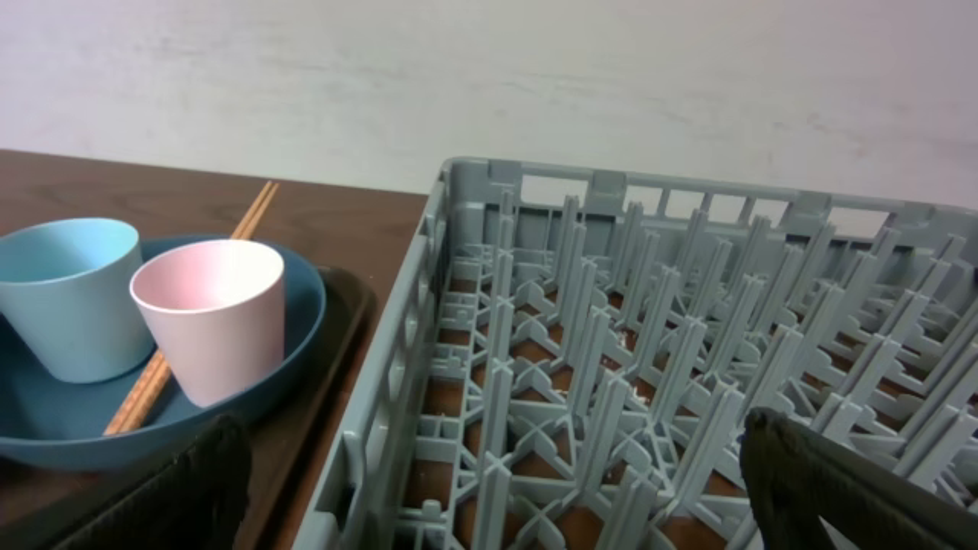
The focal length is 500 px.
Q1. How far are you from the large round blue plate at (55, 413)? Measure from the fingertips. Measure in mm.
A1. Approximately 318 mm

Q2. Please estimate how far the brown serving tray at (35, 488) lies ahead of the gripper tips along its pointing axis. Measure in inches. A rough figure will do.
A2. Approximately 4 in

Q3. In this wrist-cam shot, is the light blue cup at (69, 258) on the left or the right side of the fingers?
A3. Left

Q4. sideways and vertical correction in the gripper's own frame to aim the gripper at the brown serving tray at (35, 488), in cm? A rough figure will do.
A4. Left: 23 cm and down: 13 cm

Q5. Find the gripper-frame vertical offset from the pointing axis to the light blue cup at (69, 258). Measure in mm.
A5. Down: 47 mm

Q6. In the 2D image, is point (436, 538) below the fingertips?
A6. Yes

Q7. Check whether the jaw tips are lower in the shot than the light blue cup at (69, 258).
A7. Yes

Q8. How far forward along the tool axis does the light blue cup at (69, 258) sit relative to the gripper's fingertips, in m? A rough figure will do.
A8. Approximately 0.21 m

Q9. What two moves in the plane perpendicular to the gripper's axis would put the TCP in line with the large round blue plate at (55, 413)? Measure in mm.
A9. Left: 251 mm and down: 122 mm

